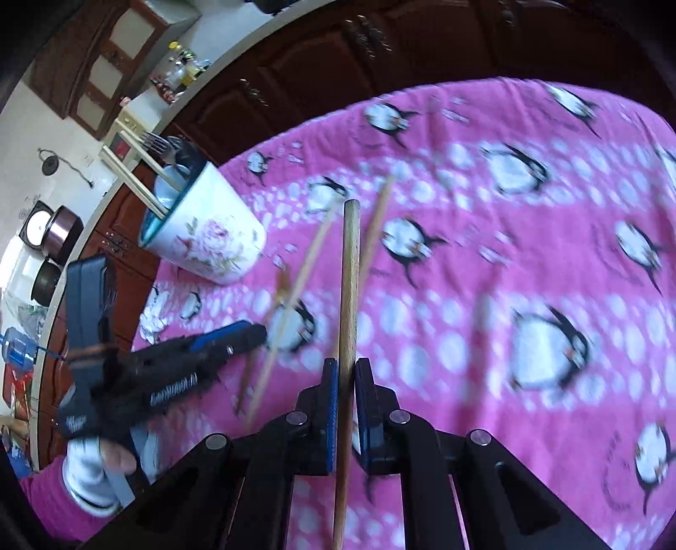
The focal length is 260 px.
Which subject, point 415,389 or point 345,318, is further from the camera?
point 415,389

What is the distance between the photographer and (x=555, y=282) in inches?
4.73

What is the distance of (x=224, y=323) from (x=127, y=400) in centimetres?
16.8

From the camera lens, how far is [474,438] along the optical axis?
66 millimetres

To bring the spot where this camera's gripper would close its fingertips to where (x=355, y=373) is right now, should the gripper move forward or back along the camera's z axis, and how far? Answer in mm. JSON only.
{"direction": "back", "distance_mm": 19}

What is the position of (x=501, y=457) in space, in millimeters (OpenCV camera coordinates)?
(46, 45, 55)

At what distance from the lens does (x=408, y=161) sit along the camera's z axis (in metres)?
0.21

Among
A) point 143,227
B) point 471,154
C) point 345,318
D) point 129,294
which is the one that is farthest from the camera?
point 129,294

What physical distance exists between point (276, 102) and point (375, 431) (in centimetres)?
97.4

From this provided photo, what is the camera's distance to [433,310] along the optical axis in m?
0.16

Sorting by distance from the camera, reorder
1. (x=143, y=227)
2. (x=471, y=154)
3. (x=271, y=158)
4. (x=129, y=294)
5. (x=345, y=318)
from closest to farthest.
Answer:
(x=345, y=318) → (x=471, y=154) → (x=143, y=227) → (x=271, y=158) → (x=129, y=294)

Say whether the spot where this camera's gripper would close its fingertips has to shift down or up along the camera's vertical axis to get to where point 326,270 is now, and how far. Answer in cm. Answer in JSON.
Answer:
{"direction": "up", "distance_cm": 6.1}

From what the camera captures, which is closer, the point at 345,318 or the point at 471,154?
the point at 345,318

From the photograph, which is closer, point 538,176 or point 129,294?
point 538,176

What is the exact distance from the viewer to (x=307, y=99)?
2.203 feet

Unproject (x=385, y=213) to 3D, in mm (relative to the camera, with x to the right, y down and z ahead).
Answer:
(39, -75, 212)

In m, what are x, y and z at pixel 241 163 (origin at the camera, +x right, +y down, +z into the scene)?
(-0.149, -0.205, 0.333)

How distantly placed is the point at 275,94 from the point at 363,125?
71.4 centimetres

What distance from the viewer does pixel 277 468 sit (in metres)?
0.06

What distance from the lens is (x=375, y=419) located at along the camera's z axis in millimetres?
79

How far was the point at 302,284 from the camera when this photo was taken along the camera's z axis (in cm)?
22.5

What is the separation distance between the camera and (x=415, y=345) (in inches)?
6.03

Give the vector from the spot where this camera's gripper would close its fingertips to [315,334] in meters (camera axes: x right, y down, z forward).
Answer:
(-0.020, -0.012, 0.065)

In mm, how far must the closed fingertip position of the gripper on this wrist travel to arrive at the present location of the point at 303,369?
65

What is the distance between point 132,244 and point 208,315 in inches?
43.14

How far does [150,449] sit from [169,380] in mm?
88
